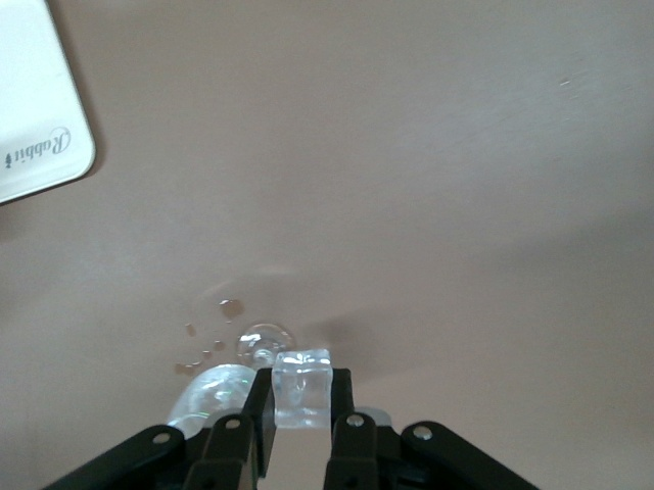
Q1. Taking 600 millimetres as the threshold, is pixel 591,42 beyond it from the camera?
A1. No.

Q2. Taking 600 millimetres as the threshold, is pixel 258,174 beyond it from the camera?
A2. No.

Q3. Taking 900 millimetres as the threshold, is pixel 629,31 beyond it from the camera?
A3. No.

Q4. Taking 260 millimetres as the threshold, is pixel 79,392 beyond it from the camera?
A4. Yes.

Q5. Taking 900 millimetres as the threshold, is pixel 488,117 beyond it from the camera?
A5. No.

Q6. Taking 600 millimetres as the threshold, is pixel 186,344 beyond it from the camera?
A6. No.

